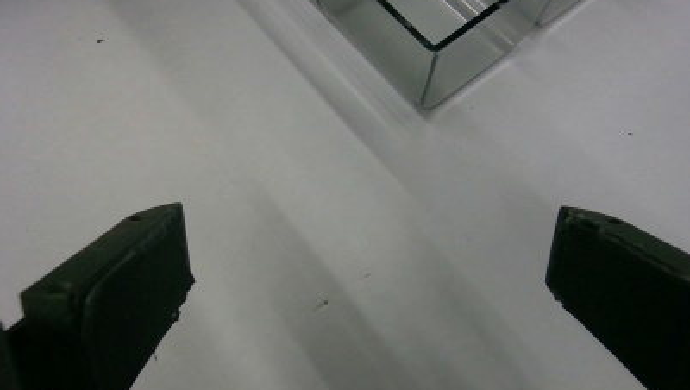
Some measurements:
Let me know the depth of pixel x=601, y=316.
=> about 7.8 cm
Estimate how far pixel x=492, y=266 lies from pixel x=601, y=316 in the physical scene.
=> about 5.3 cm
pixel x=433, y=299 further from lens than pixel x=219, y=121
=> no
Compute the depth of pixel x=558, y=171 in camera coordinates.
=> about 14.0 cm
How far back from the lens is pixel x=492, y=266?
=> about 13.1 cm
